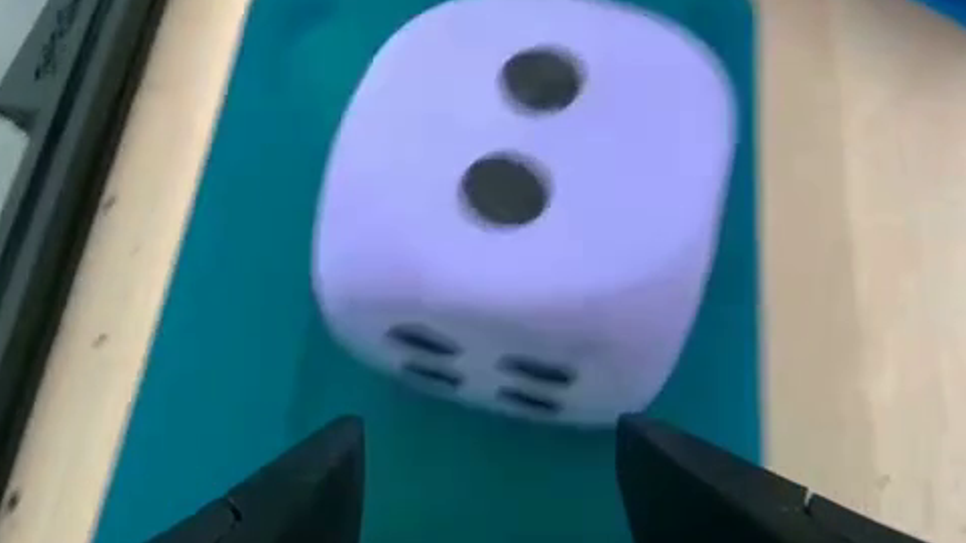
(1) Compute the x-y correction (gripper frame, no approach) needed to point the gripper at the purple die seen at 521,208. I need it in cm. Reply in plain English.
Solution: Aligning the claw with the purple die seen at 521,208 in the gripper frame takes 0.7 cm to the right and 3.3 cm up.
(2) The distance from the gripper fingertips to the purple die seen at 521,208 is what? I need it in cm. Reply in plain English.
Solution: The gap between the jaw tips and the purple die seen at 521,208 is about 4.2 cm.
